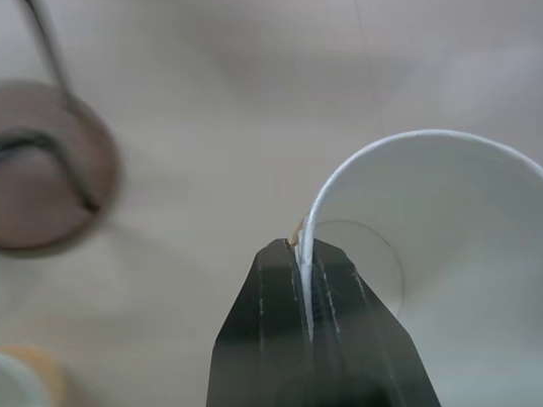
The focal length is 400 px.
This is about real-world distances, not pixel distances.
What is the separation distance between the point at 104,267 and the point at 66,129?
9.2 centimetres

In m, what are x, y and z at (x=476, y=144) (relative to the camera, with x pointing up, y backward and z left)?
(0.012, -0.082, -0.042)

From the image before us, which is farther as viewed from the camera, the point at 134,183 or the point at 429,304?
the point at 134,183

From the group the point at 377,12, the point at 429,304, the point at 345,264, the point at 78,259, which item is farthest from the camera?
the point at 377,12

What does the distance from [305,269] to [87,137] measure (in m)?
0.224

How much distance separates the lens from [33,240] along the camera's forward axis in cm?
22.8

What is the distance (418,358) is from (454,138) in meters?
0.045

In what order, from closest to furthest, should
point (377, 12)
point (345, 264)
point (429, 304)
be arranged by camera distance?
point (345, 264), point (429, 304), point (377, 12)

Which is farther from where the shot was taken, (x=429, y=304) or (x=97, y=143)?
(x=97, y=143)

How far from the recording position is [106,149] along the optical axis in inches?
10.14

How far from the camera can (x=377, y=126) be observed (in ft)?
1.108

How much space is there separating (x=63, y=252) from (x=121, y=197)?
0.161 ft

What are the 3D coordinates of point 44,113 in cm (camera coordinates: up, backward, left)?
(5.7, -24.7, 14.4)

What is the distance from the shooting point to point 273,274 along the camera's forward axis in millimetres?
73

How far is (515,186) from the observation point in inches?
3.46

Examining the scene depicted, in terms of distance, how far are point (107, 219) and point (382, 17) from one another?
0.975 ft

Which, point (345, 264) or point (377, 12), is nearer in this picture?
point (345, 264)

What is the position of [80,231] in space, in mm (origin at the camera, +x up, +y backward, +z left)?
(-18, -241, 119)

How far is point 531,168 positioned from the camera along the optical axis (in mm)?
83

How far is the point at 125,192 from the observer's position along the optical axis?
256 mm

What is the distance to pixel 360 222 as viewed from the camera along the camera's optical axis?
0.463ft

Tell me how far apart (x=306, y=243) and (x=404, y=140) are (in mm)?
29

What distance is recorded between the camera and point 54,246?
0.234 meters
